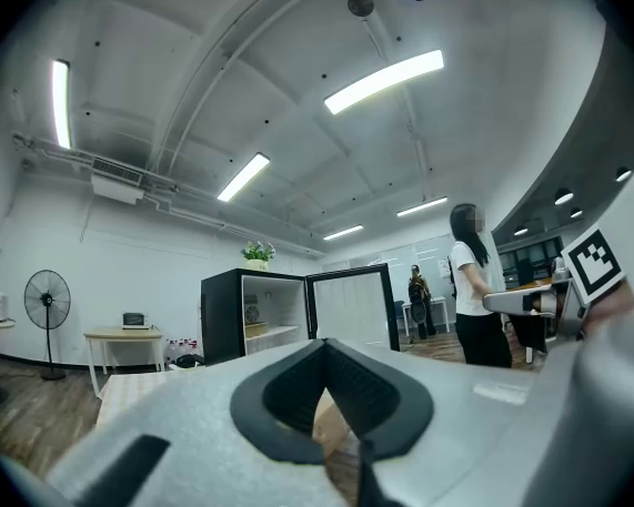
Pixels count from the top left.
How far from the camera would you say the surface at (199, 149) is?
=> It's 1.80 metres away.
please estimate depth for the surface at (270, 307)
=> Estimated at 0.83 metres.
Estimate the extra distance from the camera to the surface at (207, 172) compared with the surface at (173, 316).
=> My estimate is 0.33 metres.
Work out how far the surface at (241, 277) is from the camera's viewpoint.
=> Approximately 0.56 metres.
